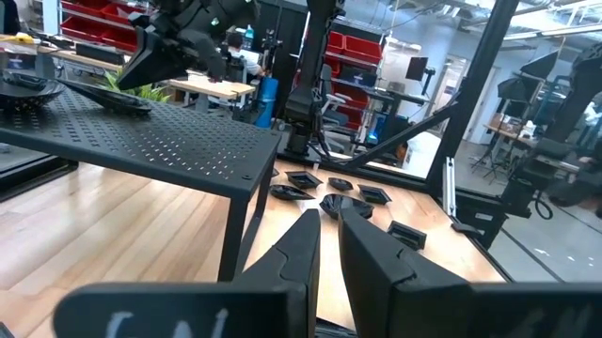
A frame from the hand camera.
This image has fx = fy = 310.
Along the camera's viewing axis, point (357, 58) is 379 centimeters out.
The z-distance from the camera to point (536, 48) is 377 centimeters.
Along the camera's viewing axis, point (356, 204) is 56 centimeters out.
The distance between the lens and point (425, 265) is 6 centimeters.
